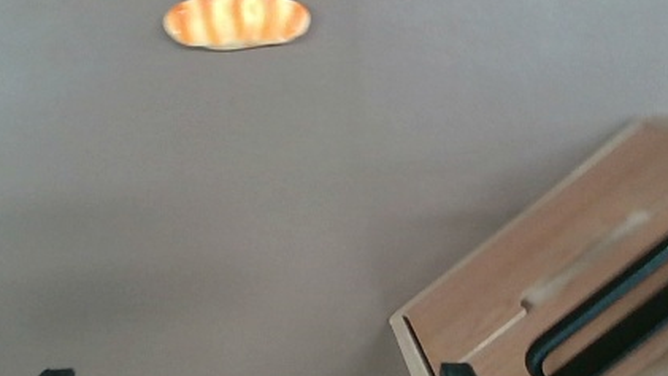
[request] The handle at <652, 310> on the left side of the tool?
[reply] no
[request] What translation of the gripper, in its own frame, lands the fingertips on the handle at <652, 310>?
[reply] right: 228 millimetres, down: 79 millimetres, forward: 197 millimetres
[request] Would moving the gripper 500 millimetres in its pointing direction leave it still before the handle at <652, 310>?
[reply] no
